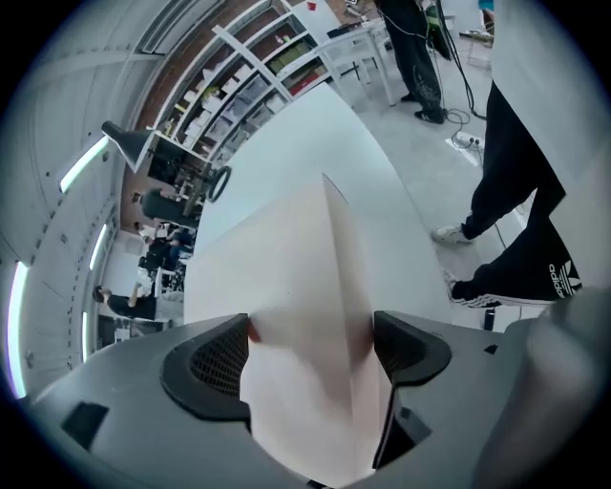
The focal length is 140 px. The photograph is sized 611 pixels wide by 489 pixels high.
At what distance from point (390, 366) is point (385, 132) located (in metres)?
1.580

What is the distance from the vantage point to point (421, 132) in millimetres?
842

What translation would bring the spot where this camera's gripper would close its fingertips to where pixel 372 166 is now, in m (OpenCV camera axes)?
(0.070, -0.149, 0.049)

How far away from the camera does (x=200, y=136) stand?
2.027 meters

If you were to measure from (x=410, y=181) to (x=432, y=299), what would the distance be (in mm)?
1073

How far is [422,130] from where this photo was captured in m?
0.839

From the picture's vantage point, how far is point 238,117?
186.2 cm

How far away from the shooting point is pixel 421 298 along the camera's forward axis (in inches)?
4.17

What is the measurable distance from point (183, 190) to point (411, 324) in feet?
15.045

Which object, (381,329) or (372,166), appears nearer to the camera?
(381,329)

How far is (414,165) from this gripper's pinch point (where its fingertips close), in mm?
1227

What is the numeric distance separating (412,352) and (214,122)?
326.6 cm

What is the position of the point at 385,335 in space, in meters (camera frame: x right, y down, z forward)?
(0.057, 0.070, 0.092)

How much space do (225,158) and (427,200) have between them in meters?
3.352

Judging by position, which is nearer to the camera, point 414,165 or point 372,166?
point 372,166

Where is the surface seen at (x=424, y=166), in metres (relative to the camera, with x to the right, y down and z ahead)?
(0.820, -0.552, 0.802)

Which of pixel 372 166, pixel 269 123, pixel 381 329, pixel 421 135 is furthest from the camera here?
pixel 421 135

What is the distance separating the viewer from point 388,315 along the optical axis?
3.68 inches

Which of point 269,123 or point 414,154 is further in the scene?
point 414,154

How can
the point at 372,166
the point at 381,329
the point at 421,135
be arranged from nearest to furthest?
the point at 381,329 → the point at 372,166 → the point at 421,135

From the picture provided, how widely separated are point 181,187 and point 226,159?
5.488 ft

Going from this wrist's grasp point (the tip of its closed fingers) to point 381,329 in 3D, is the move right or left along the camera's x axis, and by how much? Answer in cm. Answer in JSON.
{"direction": "right", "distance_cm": 4.7}

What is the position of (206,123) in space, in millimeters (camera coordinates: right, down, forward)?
(-1809, -2109, 1772)

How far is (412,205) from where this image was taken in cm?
12.6

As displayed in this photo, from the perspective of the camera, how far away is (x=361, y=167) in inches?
6.63

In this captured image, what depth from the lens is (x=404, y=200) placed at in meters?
0.132
